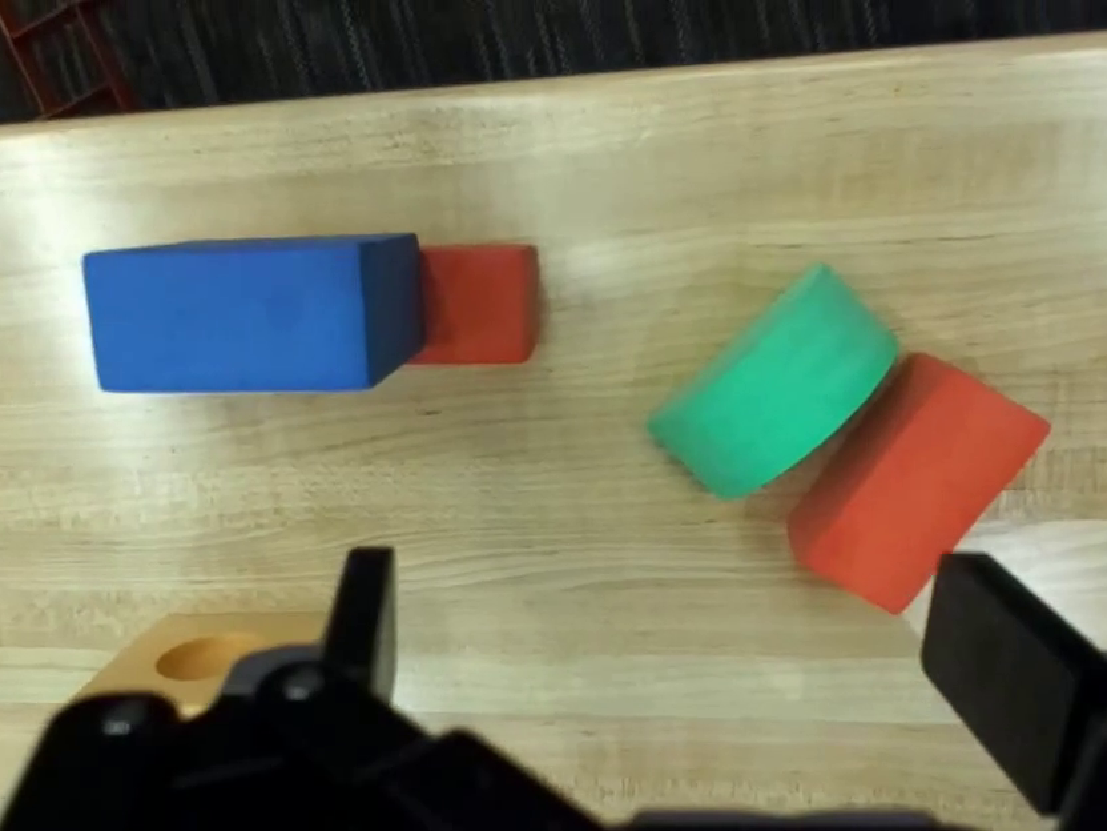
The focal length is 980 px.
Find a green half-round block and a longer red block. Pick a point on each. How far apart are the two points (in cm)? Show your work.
Green half-round block: pixel (777, 380), depth: about 29.9 cm
Longer red block: pixel (480, 305), depth: about 31.1 cm
Difference in the image plane: about 9.4 cm
Depth difference = 31.1 - 29.9 = 1.2 cm
Distance = sqrt(difference in the image plane^2 + depth difference^2) = sqrt(9.4^2 + 1.2^2) = 9.5 cm
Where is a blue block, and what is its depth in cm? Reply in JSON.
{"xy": [232, 320], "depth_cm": 24.5}
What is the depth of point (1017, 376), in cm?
32.8
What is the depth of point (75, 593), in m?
0.41
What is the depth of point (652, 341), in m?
0.34
